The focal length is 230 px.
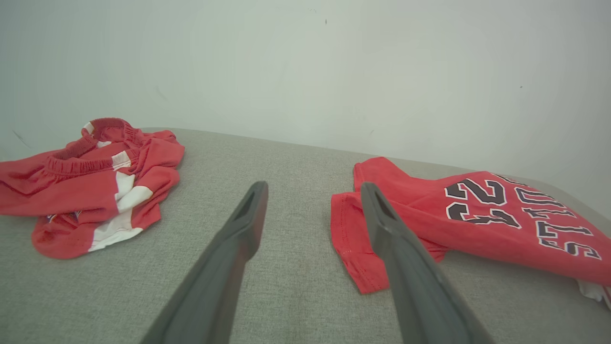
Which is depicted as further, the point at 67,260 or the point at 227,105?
the point at 227,105

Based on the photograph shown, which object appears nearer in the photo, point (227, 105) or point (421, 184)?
point (421, 184)

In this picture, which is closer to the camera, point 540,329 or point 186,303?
point 186,303

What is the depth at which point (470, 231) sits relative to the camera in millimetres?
229

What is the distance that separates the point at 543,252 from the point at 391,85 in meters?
0.505

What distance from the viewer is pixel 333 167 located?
1.302ft

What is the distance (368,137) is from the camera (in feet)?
2.206

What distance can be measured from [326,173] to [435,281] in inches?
12.39

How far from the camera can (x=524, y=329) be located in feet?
0.664

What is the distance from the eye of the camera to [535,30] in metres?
0.544

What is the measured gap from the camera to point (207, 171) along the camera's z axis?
331 mm

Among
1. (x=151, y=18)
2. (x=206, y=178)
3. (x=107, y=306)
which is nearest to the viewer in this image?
(x=107, y=306)

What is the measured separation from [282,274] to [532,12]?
0.835m

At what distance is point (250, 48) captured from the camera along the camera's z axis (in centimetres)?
55.2

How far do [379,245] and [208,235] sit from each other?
20.2 centimetres

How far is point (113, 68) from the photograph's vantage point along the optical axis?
55.6cm

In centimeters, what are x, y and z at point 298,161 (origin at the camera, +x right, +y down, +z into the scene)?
(-1.2, -3.3, 39.7)

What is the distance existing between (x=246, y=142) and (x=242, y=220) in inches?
15.42

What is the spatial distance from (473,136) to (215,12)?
0.779 m

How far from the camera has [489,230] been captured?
9.18 inches

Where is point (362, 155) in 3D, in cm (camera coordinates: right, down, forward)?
(11.9, -5.4, 48.3)

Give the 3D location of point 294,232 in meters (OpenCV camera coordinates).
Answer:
(-0.012, 0.058, 0.254)

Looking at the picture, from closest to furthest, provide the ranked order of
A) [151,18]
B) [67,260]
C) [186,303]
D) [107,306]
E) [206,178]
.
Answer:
[186,303]
[107,306]
[67,260]
[206,178]
[151,18]
